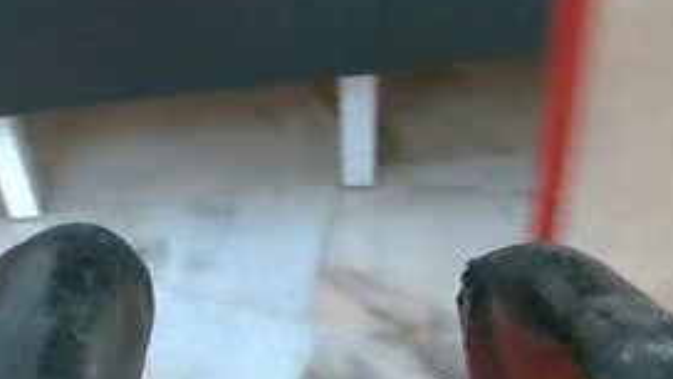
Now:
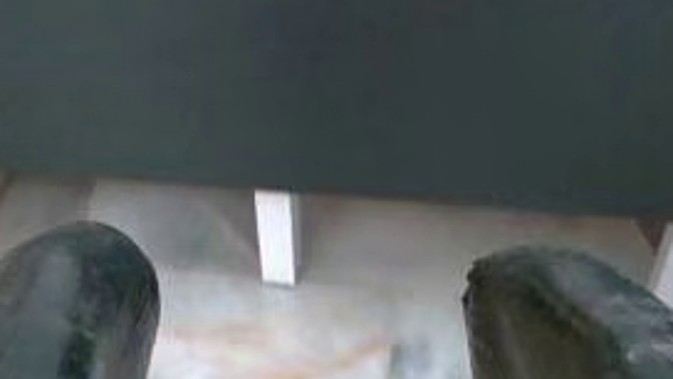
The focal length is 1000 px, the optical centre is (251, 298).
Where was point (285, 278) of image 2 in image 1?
[29, 212]
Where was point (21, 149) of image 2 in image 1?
out of view
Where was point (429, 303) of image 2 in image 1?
[161, 205]
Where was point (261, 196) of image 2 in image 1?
out of view
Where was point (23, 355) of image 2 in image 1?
on the gripper
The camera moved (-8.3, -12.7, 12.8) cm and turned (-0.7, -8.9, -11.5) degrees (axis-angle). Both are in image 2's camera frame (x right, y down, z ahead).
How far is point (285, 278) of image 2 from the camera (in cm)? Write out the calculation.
In image 1: (29, 212)
Lens distortion: small
Without the rotation = (29, 212) rotated by (0.7, 8.9, 11.5) degrees = (209, 175)
Parallax in y = 175 - 278 = -103 px
Pixels from centre = 175 - 298 = -123 px
Depth = (focal length × move down - pixels from centre × move ahead) / parallax = (1000 × (-12.7) - (-123) × 12.8) / (-103) = (-12700 - (-1574.4)) / (-103) = -11125.6 / (-103) = 108.0 cm
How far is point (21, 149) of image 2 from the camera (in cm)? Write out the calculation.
In image 1: out of view, so can't triangulate
Depth ≈ 89.1 cm
